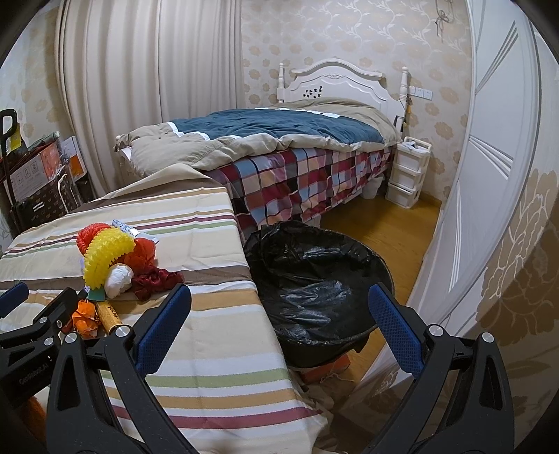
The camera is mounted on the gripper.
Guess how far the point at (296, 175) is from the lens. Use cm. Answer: Roughly 82.8 centimeters.
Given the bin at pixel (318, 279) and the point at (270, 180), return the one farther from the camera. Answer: The point at (270, 180) is deeper.
